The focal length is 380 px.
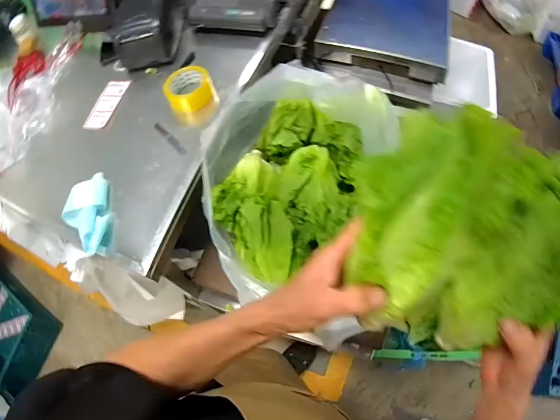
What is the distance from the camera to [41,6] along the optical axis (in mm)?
962

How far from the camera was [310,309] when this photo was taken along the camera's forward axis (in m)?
0.293

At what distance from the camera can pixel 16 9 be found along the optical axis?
3.884ft

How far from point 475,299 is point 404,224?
92mm

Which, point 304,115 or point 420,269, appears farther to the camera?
point 304,115

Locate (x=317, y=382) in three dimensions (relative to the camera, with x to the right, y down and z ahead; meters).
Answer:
(0.136, 0.626, 1.248)

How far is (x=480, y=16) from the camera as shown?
76.38 inches

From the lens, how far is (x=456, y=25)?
1.936m

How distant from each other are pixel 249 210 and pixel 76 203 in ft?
1.277

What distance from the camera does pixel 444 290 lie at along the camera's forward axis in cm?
29.4

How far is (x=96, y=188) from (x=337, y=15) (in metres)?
1.028

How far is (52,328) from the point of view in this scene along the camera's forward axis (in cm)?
135.9

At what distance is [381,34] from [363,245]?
1.118m

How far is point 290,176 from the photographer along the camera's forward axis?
0.701m

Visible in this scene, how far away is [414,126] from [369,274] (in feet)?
0.393

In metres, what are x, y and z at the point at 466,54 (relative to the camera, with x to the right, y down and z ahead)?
(0.864, -0.719, 1.467)

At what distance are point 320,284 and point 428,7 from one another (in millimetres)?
1374

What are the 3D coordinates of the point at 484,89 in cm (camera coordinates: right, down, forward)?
(88.7, -52.0, 138.8)

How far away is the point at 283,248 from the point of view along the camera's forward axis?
1.966 feet
